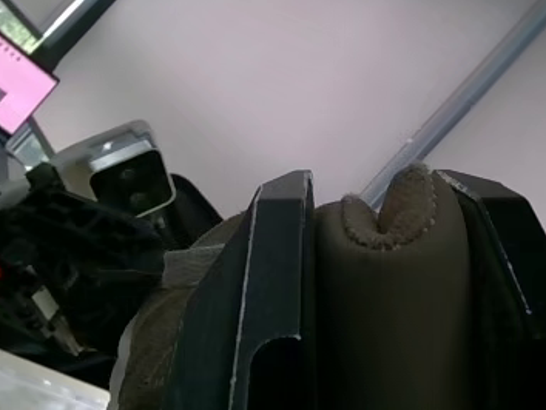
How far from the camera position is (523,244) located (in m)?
0.07

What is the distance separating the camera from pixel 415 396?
0.07 meters

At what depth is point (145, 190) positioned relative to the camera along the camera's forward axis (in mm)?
334

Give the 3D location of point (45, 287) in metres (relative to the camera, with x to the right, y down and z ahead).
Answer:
(-0.099, 0.036, 0.273)

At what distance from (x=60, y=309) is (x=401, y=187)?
221 millimetres

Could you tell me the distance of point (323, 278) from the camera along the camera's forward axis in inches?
3.05

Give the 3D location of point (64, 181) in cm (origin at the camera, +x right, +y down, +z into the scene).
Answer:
(-10.5, -1.2, 31.1)

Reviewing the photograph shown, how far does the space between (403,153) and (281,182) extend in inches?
43.80

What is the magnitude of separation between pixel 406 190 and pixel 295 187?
0.02 m

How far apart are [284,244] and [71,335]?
0.745ft

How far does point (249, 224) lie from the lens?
7.9 centimetres

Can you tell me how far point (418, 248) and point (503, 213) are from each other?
12 mm

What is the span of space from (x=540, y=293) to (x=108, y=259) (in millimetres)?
219

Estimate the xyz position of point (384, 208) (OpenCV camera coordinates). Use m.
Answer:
(0.016, 0.001, 0.084)

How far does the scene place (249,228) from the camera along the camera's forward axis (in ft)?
0.26

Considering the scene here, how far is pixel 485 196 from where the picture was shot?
0.08 metres

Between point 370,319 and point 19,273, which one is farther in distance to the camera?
point 19,273

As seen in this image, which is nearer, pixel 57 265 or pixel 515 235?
pixel 515 235

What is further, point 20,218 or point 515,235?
point 20,218

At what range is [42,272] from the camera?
10.79 inches

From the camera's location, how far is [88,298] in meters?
0.26
